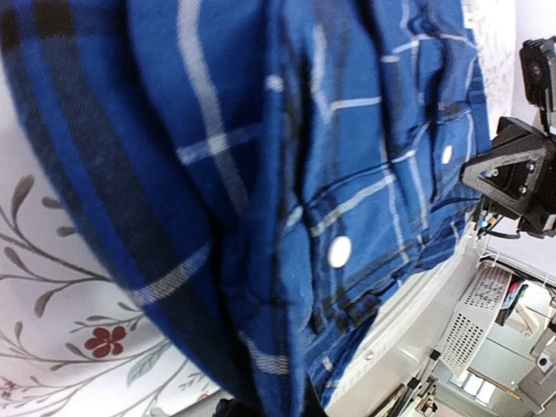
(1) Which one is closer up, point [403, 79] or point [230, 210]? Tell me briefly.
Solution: I'd say point [230, 210].
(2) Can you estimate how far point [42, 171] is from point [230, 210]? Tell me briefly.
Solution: roughly 55 millimetres
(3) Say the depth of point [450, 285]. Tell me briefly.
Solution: About 437 millimetres from the camera.
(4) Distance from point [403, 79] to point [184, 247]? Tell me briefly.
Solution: Close to 114 millimetres.
